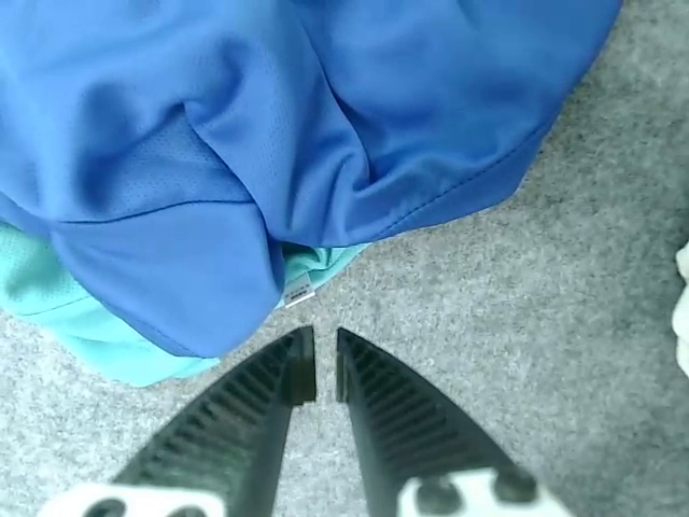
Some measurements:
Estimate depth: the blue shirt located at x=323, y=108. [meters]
It's roughly 0.166 m from the lens.
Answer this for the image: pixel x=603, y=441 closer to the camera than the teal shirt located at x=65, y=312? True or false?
False.
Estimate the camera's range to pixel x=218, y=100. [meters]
The camera is 0.138 m from pixel x=218, y=100.
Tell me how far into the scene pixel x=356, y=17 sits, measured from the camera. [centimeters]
Depth: 17.0 cm.
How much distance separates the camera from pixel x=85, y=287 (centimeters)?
It's 16.8 cm away.
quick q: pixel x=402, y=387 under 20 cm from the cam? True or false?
True.
